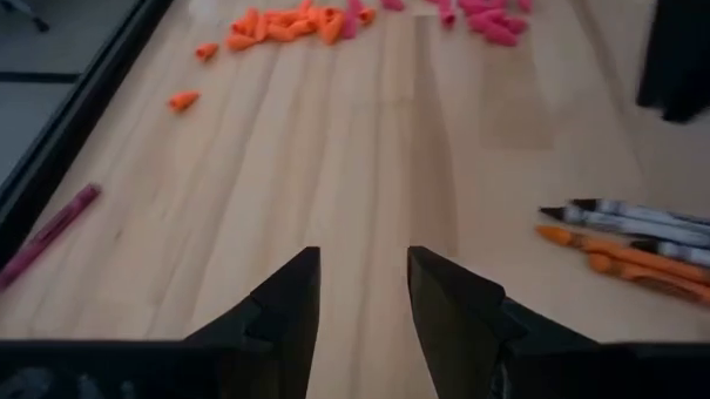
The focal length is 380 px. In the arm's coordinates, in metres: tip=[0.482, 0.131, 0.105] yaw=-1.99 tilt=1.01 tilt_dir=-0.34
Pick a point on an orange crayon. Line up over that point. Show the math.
Orange crayon: pixel (590, 244)
Going straight down, the gripper lands at: (384, 359)
Error right in the picture ~ 0.115 m
Error up in the picture ~ 0.052 m
Picture right, in the arm's axes = (cos(yaw), sin(yaw)) = (cos(-1.99), sin(-1.99)) = (-0.407, -0.913)
Picture up, in the arm's axes = (-sin(yaw), cos(yaw)) = (0.913, -0.407)
Move = error right * picture right + error up * picture up = 0.115 * (-0.407, -0.913) + 0.052 * (0.913, -0.407) = (0.001, -0.126) m
New position = tip + move = (0.482, 0.131) + (0.001, -0.126) = (0.483, 0.005) m
Distance to move = sqrt(0.001**2 + (-0.126)**2) = 0.126 m
Already lined up (within 0.02 m)? 0.126 >= 0.02, so no
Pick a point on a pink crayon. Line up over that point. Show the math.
Pink crayon: pixel (393, 2)
Going straight down, the gripper lands at: (384, 359)
Error right in the picture ~ 0.032 m
Error up in the picture ~ 0.300 m
Picture right, in the arm's axes = (cos(yaw), sin(yaw)) = (cos(-1.99), sin(-1.99)) = (-0.407, -0.913)
Picture up, in the arm's axes = (-sin(yaw), cos(yaw)) = (0.913, -0.407)
Move = error right * picture right + error up * picture up = 0.032 * (-0.407, -0.913) + 0.300 * (0.913, -0.407) = (0.261, -0.151) m
New position = tip + move = (0.482, 0.131) + (0.261, -0.151) = (0.743, -0.020) m
Distance to move = sqrt(0.261**2 + (-0.151)**2) = 0.302 m
Already lined up (within 0.02 m)? 0.302 >= 0.02, so no
